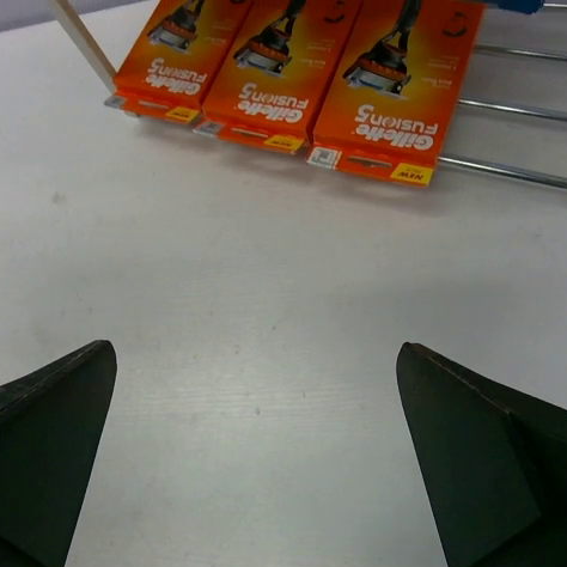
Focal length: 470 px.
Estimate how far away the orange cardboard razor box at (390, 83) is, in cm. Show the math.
Real size ≈ 10.0 cm
Endpoints: (338, 67), (456, 103)
Apparent size = √((456 − 338)² + (103 − 67)²) = 123 px
Distance = focal length × real size ÷ apparent size = 470 × 10.0 ÷ 123 = 38.2 cm
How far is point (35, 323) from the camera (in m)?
0.448
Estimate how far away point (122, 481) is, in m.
0.380
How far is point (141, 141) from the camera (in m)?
0.488
